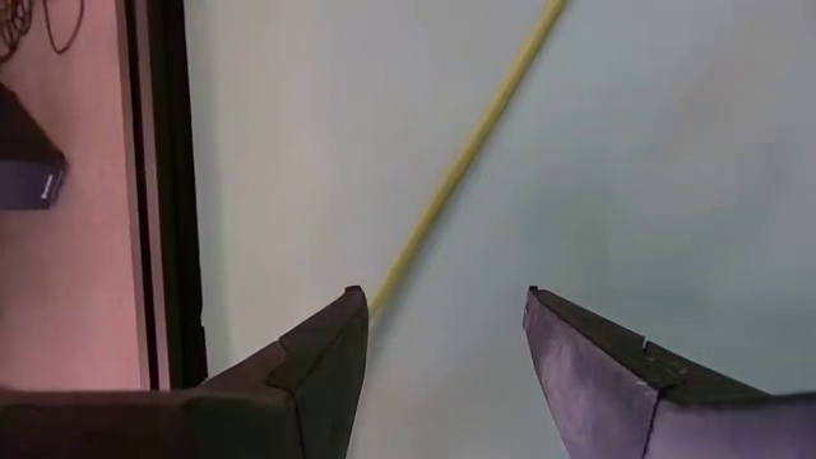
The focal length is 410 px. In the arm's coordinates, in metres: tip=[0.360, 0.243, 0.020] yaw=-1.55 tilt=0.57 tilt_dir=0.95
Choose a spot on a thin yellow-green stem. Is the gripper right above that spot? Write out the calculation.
Thin yellow-green stem: at (466, 152)
Going straight down, the gripper lands at: (473, 294)
Gap right in the image ~ -0.001 m
Gap up in the image ~ 0.043 m
Image right, in the arm's axes = (cos(yaw), sin(yaw)) = (cos(-1.55), sin(-1.55)) = (0.021, -1.000)
Image up, in the arm's axes = (-sin(yaw), cos(yaw)) = (1.000, 0.021)
Move = gap right * image right + gap up * image up = -0.001 * (0.021, -1.000) + 0.043 * (1.000, 0.021) = (0.043, 0.002) m
Goal = tip + move = (0.360, 0.243) + (0.043, 0.002) = (0.403, 0.245) m
Distance to move = sqrt(0.043**2 + 0.002**2) = 0.043 m
Lined up (within 0.02 m)? 0.043 >= 0.02, so no
